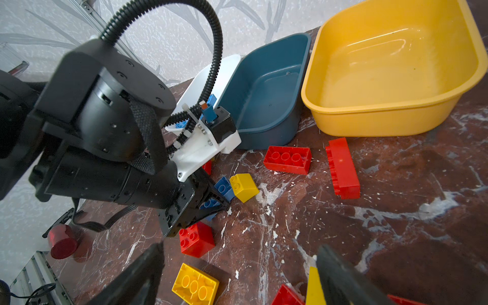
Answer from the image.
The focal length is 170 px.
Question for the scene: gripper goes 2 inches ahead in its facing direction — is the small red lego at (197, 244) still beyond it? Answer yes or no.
Yes
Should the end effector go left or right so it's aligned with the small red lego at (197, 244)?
left
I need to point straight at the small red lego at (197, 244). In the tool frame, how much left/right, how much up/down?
Left: 2.3 inches, down: 4.7 inches
